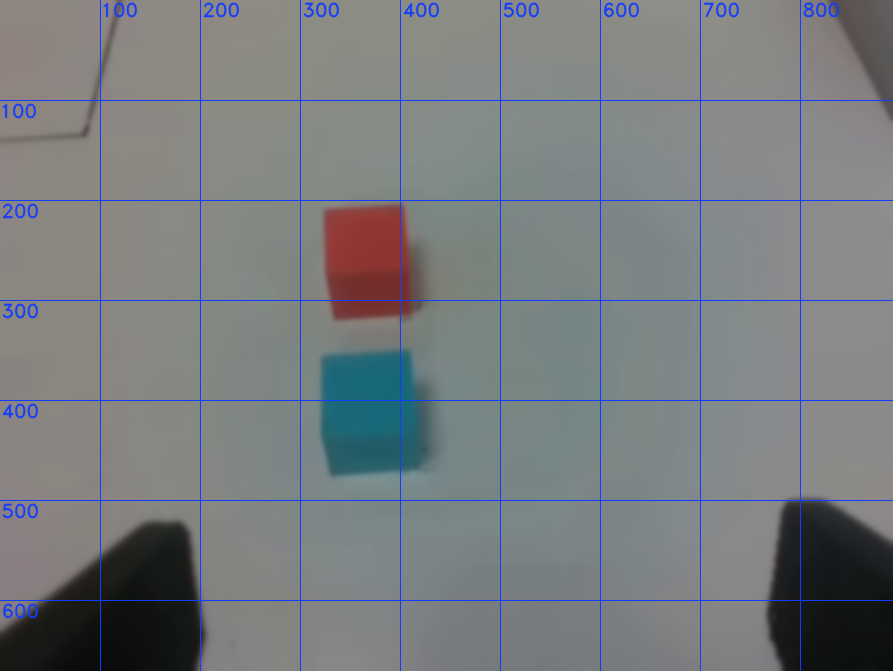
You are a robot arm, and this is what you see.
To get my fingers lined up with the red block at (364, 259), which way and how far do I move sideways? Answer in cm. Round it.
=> left: 4 cm
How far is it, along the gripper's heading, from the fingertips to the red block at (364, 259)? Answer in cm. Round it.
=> 29 cm
